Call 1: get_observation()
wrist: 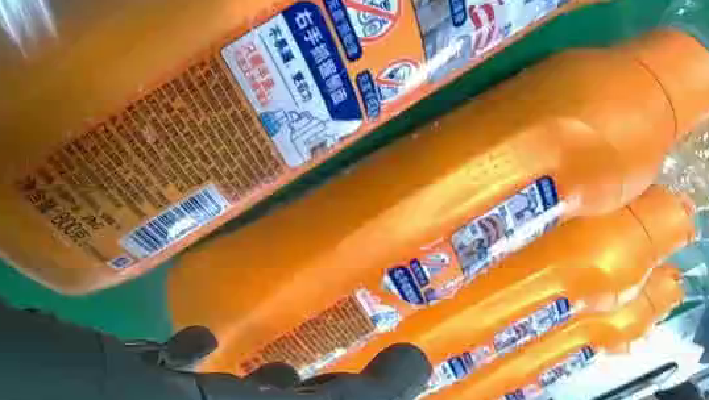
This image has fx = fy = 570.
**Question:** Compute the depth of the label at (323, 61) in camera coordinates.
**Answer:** The range from the camera to the label at (323, 61) is 15 centimeters.

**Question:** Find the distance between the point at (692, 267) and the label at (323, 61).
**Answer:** Between the point at (692, 267) and the label at (323, 61), the distance is 45 centimeters.

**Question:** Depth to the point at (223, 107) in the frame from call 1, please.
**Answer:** The z-distance from the camera to the point at (223, 107) in the frame from call 1 is 14 centimeters.

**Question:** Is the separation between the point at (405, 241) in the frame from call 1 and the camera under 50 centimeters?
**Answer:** yep

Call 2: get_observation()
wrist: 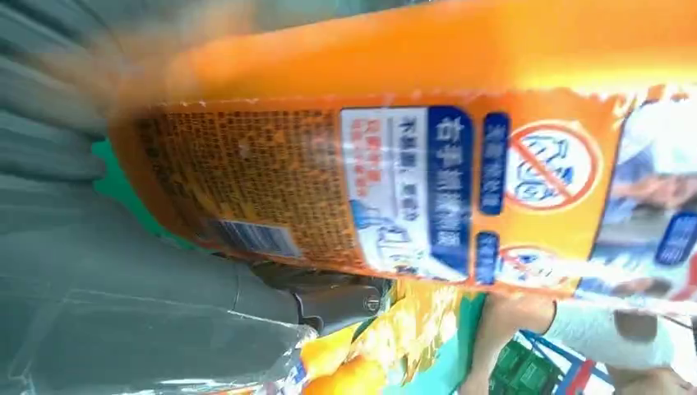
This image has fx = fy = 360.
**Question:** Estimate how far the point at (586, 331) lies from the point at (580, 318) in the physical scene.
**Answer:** The distance separating the point at (580, 318) and the point at (586, 331) is roughly 3 centimeters.

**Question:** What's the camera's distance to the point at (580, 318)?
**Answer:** The distance from the camera to the point at (580, 318) is 65 centimeters.

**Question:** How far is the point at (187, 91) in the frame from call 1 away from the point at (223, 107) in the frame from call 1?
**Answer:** distance from the point at (187, 91) in the frame from call 1 to the point at (223, 107) in the frame from call 1 is roughly 1 centimeter

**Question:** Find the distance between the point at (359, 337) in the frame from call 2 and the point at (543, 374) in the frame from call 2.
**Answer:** The estimated distance from the point at (543, 374) in the frame from call 2 to the point at (359, 337) in the frame from call 2 is 261 centimeters.

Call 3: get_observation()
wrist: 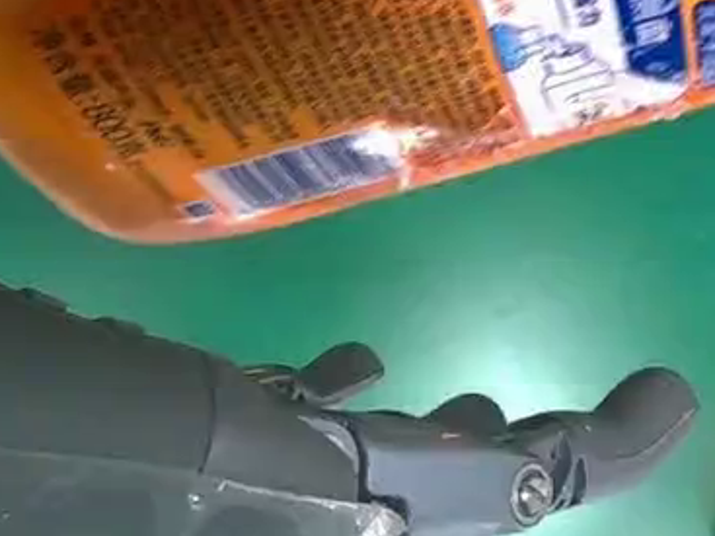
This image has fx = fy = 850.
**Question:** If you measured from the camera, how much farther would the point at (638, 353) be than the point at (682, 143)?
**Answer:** The front-to-back separation from the point at (682, 143) back to the point at (638, 353) is 8 centimeters.

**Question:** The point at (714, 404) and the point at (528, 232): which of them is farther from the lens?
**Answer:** Comparing the point at (528, 232) and the point at (714, 404), the more distant object is the point at (714, 404).

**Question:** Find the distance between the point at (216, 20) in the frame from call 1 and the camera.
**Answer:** The point at (216, 20) in the frame from call 1 appears at a camera distance of 13 centimeters.

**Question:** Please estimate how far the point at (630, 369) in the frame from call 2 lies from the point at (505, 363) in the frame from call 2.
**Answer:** The actual distance between the point at (630, 369) in the frame from call 2 and the point at (505, 363) in the frame from call 2 is close to 215 centimeters.

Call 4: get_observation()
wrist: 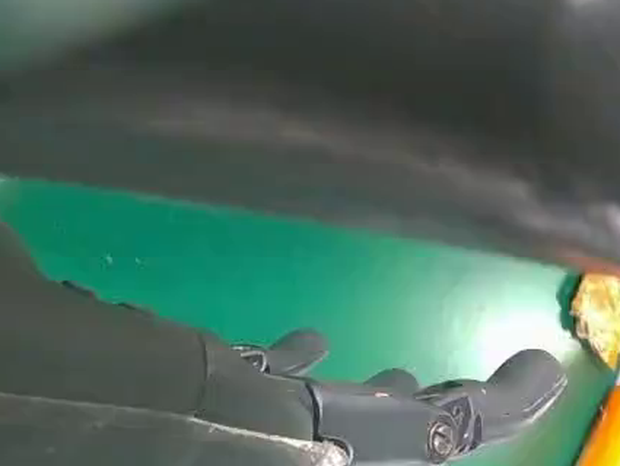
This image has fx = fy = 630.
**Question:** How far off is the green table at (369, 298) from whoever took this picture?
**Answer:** From the lens, the green table at (369, 298) is about 30 centimeters away.

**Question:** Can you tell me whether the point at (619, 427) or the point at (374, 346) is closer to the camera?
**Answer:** Of the two, the point at (619, 427) and the point at (374, 346), the one nearest the camera is the point at (374, 346).

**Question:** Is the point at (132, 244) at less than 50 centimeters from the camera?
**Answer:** yep

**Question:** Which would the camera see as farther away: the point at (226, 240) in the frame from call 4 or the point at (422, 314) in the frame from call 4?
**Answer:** Seen from the camera, of the point at (226, 240) in the frame from call 4 and the point at (422, 314) in the frame from call 4 the further one is the point at (422, 314) in the frame from call 4.

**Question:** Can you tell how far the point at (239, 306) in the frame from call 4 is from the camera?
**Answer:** The distance from the camera to the point at (239, 306) in the frame from call 4 is 25 centimeters.

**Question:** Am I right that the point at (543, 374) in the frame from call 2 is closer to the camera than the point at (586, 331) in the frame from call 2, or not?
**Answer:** nope

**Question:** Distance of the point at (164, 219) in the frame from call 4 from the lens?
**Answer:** The depth of the point at (164, 219) in the frame from call 4 is 23 centimeters.

